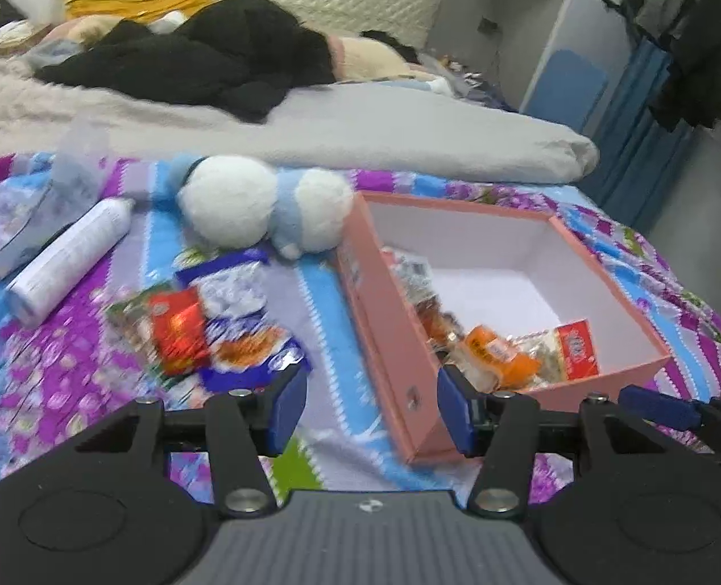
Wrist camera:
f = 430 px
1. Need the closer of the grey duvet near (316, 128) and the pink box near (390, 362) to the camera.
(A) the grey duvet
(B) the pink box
B
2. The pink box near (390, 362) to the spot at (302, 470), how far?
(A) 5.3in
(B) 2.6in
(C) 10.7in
A
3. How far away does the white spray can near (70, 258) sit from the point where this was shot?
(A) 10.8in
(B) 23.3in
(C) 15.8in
C
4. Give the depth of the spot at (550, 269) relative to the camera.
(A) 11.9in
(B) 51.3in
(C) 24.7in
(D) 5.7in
C
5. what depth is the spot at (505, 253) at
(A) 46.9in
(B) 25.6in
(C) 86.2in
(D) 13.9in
B
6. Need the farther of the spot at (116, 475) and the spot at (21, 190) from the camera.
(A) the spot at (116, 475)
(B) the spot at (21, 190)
B
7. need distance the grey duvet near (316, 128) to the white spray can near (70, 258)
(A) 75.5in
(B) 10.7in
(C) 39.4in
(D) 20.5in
D
